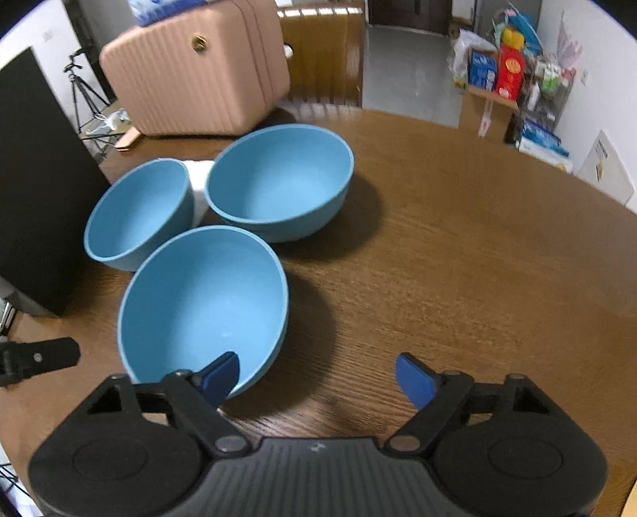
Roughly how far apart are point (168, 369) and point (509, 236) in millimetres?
390

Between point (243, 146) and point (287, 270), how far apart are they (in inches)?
6.15

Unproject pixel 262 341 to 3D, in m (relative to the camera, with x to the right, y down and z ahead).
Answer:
(-0.051, 0.048, 0.257)

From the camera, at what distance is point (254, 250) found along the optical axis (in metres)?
0.242

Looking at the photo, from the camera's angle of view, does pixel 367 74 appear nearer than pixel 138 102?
No

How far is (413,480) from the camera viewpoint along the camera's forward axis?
44 mm

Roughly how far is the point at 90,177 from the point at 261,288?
391 millimetres

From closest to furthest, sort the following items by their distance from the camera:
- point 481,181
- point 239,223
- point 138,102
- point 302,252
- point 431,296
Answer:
point 239,223
point 431,296
point 302,252
point 481,181
point 138,102

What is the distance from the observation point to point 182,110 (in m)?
0.388

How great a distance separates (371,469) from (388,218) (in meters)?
0.303

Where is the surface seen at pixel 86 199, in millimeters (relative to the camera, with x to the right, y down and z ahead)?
(-381, -142, 355)

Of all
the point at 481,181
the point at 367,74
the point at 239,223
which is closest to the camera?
the point at 239,223

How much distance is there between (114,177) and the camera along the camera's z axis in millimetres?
443

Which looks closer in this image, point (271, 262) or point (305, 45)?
point (271, 262)

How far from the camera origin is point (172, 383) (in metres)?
0.081

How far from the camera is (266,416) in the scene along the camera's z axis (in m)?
0.238

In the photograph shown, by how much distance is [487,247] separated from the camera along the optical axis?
29.4cm

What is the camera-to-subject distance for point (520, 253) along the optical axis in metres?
0.286

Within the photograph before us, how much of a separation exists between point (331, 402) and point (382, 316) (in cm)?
9.1

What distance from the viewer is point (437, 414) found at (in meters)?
0.067

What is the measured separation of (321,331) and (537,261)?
0.263 metres

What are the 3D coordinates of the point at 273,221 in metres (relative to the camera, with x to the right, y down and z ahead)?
(-0.039, -0.054, 0.240)

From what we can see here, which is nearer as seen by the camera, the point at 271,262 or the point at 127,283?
the point at 271,262
